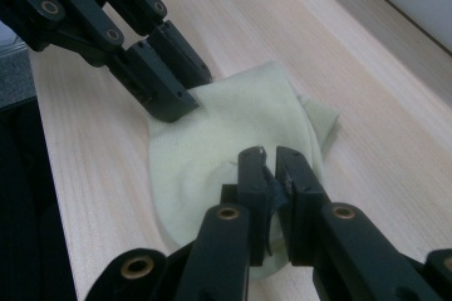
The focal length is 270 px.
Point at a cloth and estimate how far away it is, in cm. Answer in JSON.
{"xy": [251, 114], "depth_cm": 12.6}
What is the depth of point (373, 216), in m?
0.131
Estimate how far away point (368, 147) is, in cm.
14.7
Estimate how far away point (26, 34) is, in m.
0.106
